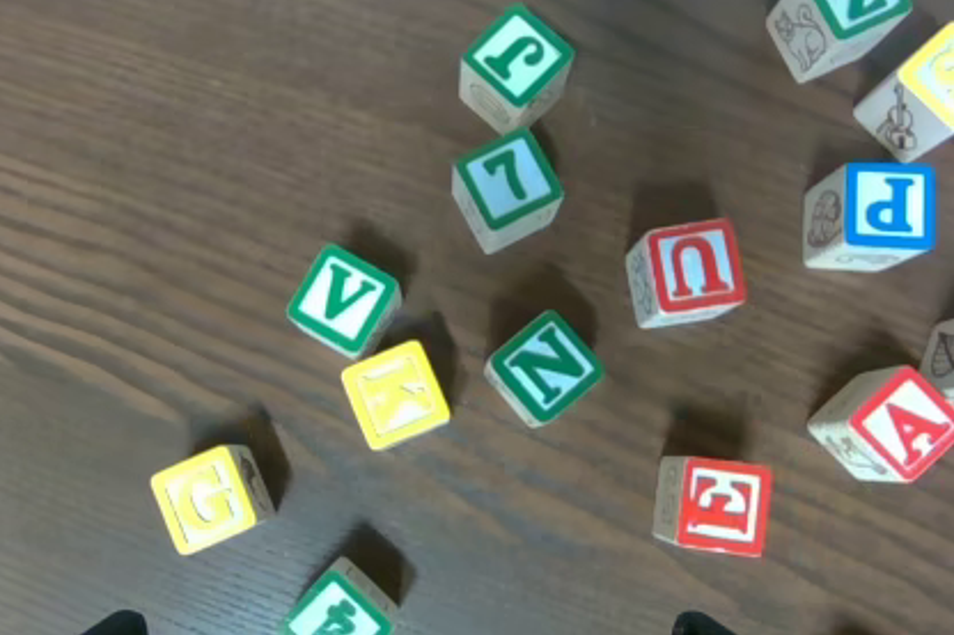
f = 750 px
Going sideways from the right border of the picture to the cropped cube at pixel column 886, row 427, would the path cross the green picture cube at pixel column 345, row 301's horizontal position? no
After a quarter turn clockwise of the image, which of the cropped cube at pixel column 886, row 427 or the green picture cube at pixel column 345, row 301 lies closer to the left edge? the cropped cube
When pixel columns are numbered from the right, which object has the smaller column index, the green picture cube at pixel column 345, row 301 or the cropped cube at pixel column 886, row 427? the cropped cube
